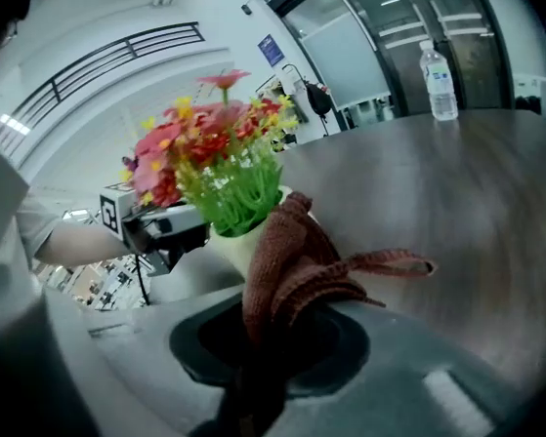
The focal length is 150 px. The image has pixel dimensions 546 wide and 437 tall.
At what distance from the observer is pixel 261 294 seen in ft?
0.245

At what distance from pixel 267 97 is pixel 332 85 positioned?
40.17 inches

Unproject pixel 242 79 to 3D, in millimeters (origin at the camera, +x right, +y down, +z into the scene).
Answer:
(-538, -2470, 1999)

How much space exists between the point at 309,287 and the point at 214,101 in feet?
13.532

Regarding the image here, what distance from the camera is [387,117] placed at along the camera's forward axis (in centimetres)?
156.5

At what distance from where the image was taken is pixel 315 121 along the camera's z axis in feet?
6.314

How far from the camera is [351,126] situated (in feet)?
6.875

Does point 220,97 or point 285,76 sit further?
point 220,97

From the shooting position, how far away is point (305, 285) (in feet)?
0.242

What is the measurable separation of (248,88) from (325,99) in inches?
61.05

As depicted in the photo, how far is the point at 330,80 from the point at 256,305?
2.723 m

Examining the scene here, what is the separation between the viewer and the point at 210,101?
284.0 centimetres

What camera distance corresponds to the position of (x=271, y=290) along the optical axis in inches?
2.95

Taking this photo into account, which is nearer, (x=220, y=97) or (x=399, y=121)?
(x=399, y=121)

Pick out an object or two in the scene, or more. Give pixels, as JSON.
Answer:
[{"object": "clear water bottle", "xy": [439, 82]}, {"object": "brown knitted cloth", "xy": [295, 258]}, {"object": "cream flower pot", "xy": [238, 244]}]

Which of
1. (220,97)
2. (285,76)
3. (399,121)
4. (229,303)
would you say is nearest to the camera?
(229,303)

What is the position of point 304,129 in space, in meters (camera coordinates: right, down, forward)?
(0.507, -1.442, 2.135)

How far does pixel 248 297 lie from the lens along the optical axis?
76 millimetres
